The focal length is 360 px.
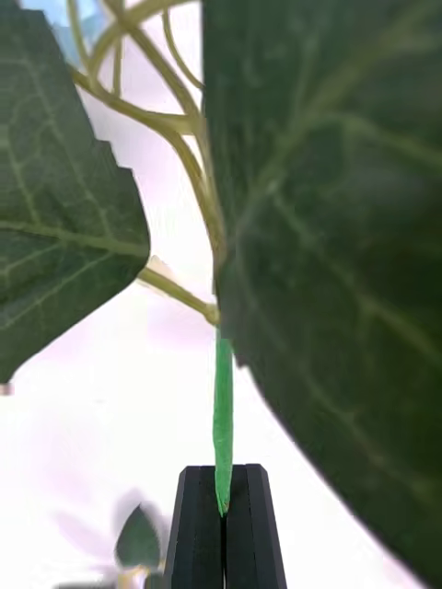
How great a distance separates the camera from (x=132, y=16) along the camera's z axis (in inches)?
7.42

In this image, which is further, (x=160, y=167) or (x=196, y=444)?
(x=196, y=444)

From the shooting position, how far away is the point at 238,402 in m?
0.23

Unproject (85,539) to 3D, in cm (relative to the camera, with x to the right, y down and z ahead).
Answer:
(-10.2, 18.9, 27.7)

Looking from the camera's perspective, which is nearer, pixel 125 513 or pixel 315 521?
pixel 315 521

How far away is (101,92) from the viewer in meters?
0.20

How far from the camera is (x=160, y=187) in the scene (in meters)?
0.21

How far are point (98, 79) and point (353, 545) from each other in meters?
0.33

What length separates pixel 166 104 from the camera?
0.645ft

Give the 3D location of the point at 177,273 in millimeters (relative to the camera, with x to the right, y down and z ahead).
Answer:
(-23, -13, 216)

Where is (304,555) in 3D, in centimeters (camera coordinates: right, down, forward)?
(6.0, 17.7, 24.4)

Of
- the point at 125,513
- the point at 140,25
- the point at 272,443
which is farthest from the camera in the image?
the point at 125,513

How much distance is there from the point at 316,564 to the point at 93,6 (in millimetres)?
366

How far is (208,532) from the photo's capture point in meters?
0.08

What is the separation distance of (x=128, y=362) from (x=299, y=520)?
15.5cm

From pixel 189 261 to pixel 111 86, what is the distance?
0.11m

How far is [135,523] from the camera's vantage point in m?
0.25

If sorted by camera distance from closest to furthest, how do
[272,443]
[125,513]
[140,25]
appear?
[140,25] < [272,443] < [125,513]

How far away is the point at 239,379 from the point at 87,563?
0.20 meters

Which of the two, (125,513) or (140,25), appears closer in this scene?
(140,25)

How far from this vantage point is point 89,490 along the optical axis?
0.870 feet

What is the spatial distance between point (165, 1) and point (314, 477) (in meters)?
0.29

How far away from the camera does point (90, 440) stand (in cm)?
25.5
